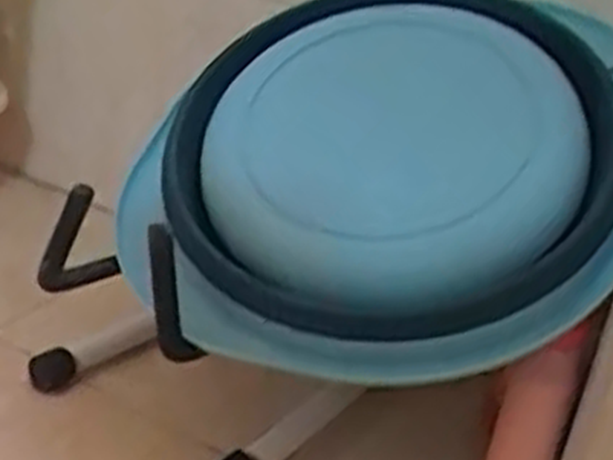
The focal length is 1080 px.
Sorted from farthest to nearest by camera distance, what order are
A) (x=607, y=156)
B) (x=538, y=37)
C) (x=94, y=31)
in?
(x=94, y=31) → (x=538, y=37) → (x=607, y=156)

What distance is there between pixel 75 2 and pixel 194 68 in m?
0.165

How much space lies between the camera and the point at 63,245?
2.536 ft

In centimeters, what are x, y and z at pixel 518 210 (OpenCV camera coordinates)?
(15.3, -1.4, 79.0)

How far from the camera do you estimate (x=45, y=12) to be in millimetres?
1172

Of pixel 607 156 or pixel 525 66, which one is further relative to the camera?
pixel 525 66

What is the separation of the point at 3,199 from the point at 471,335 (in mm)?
662

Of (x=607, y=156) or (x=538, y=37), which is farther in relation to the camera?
(x=538, y=37)

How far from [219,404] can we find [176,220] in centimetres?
17.6

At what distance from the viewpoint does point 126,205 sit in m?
0.811

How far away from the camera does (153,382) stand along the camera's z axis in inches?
35.53

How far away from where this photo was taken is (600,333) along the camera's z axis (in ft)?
2.432

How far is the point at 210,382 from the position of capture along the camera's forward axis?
875mm

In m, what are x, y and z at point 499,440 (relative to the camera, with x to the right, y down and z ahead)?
(0.151, 0.166, 0.854)

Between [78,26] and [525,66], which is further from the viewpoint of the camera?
[78,26]

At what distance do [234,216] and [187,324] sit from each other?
0.305ft

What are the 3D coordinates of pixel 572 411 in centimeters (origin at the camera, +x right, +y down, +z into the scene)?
(19.0, 13.0, 78.2)

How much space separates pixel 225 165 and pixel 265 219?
54mm

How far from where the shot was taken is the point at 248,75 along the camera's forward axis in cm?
87.1

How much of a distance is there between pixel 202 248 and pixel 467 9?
0.278 meters

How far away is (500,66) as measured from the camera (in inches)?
32.80

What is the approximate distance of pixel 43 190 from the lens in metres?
1.206

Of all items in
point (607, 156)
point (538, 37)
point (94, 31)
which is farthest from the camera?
point (94, 31)
